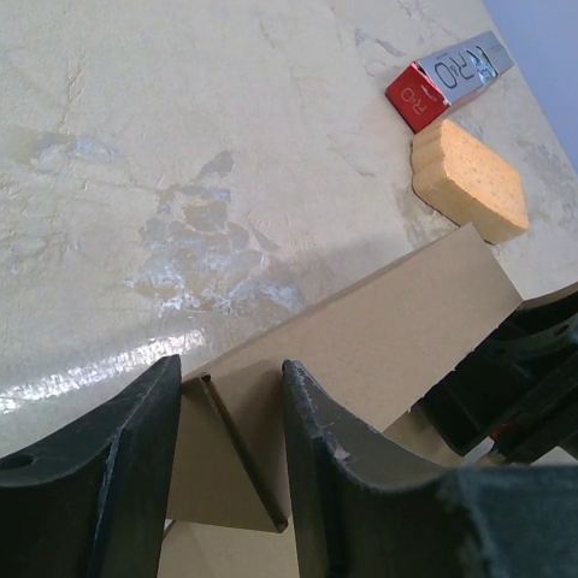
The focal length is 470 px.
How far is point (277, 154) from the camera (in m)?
0.319
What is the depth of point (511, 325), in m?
0.267
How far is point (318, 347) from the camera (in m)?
0.163
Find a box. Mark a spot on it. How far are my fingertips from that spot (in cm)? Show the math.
Where the fingertips would meet: at (230, 370), depth: about 14.8 cm
Box: at (450, 77), depth: about 40.6 cm
Forward = object depth - fingertip depth = 40.6 - 14.8 = 25.8 cm
Right of the fingertips: about 17.7 cm
Down from the fingertips: about -21.2 cm
Total distance = sqrt(forward^2 + right^2 + down^2) = sqrt(25.8^2 + 17.7^2 + (-21.2)^2) = 37.8 cm
